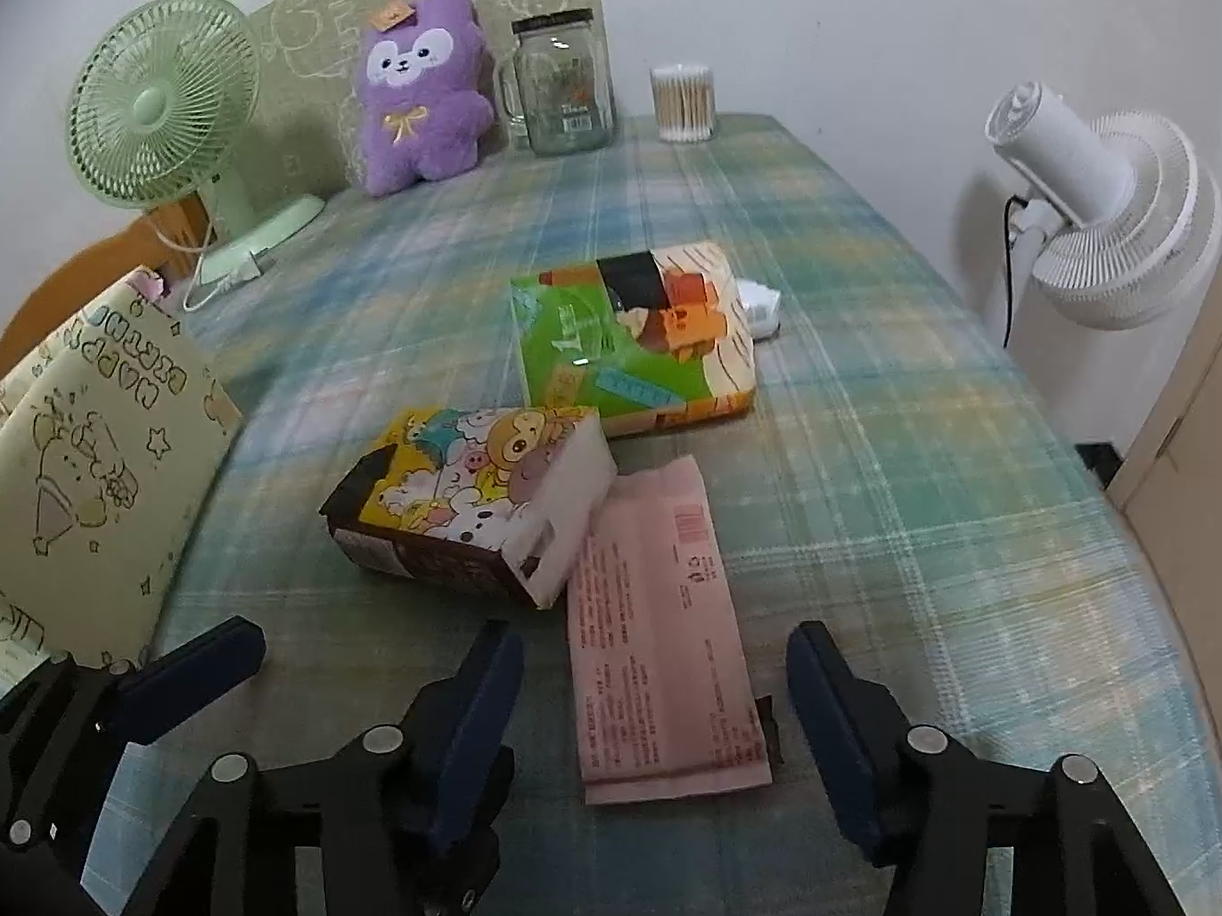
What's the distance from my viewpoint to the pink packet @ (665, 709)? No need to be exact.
It's roughly 4 inches from the lens.

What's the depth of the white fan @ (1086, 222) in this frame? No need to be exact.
That's 15 inches.

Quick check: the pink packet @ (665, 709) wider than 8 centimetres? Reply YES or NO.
NO

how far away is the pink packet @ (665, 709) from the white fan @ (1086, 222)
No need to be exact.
About 25 inches.

